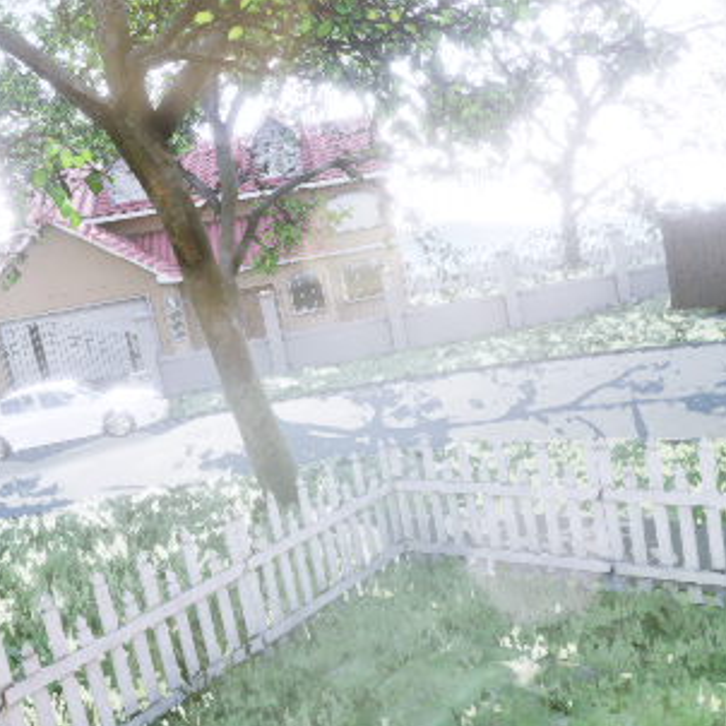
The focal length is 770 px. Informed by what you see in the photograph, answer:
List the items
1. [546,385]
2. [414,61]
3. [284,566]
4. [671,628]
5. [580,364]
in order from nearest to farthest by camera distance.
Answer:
1. [671,628]
2. [284,566]
3. [414,61]
4. [546,385]
5. [580,364]

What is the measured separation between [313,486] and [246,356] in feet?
7.52

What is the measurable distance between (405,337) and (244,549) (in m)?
18.3

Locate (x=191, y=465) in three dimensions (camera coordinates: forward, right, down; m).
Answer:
(13.78, -2.93, 1.82)

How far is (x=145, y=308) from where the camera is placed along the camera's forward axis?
27419mm

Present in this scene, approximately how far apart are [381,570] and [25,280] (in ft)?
77.6

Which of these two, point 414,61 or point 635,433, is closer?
point 414,61

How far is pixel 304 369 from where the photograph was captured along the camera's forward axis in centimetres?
2222

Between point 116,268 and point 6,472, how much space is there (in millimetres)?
11868

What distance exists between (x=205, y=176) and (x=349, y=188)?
623 cm

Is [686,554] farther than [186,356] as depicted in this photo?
No

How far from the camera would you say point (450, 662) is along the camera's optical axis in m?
5.00

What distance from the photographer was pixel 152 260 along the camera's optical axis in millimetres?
28629

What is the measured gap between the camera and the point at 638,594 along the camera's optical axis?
5.55m

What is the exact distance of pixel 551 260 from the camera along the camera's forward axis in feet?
158

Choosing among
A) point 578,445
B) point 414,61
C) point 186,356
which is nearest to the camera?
point 414,61

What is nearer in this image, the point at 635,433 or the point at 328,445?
the point at 635,433

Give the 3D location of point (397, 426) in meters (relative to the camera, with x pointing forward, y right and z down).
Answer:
(13.54, 0.68, 1.15)

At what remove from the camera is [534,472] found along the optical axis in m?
9.05

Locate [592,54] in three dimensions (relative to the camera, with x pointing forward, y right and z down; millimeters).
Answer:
(6136, 1883, -2490)

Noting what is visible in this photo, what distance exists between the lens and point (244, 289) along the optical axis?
3137 centimetres

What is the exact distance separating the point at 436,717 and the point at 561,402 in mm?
9043

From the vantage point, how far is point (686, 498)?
5.11 m
